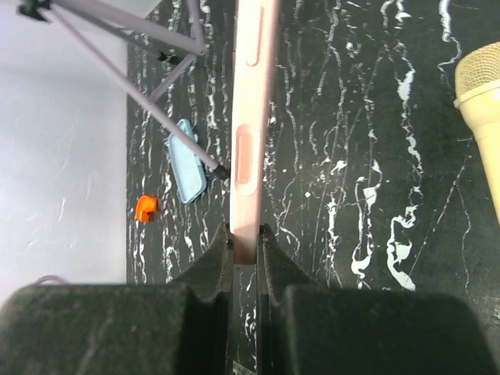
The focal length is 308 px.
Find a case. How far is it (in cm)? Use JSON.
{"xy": [252, 117], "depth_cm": 10.6}
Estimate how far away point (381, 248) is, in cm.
30.4
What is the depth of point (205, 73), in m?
0.54
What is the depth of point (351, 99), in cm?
33.1
